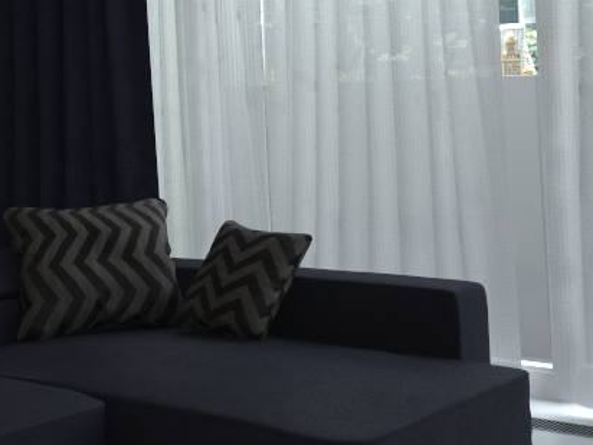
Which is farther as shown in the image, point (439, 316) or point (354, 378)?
point (439, 316)

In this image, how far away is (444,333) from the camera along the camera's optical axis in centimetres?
390

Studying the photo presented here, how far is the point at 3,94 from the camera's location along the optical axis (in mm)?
6072

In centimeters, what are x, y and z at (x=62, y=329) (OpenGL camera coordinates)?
(-79, -35, -437)

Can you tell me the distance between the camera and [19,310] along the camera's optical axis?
175 inches

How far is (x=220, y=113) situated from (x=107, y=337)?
4.48 ft

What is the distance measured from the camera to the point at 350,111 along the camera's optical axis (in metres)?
4.84

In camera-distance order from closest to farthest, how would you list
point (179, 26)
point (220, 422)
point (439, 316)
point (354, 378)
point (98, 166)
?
1. point (220, 422)
2. point (354, 378)
3. point (439, 316)
4. point (179, 26)
5. point (98, 166)

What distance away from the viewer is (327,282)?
13.7ft

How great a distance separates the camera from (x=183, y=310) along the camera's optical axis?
14.2ft

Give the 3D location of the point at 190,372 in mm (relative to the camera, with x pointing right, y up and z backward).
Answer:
(-303, -422, -3735)

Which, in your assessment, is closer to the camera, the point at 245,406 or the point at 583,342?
the point at 245,406

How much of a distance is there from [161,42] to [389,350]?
2.03 m

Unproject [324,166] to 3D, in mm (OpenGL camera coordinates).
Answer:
(109, 219, -4967)

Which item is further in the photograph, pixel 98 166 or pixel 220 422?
pixel 98 166

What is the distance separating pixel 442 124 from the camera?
460 centimetres

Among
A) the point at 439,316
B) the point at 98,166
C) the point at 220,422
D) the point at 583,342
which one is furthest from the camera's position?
the point at 98,166

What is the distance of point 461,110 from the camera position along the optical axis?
4511 millimetres

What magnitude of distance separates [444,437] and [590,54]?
4.70ft

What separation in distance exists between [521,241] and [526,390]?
3.25ft

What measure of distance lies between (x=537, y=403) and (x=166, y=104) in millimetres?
2040

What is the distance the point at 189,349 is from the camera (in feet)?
13.0

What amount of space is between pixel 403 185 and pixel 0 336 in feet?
4.96
